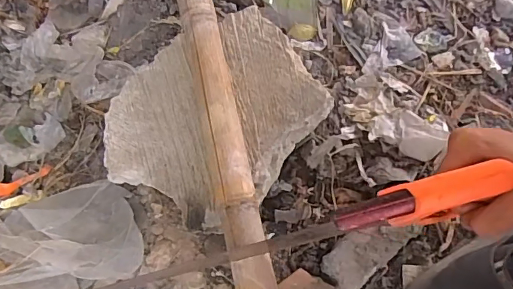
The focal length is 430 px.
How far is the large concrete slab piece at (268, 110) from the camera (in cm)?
59.4
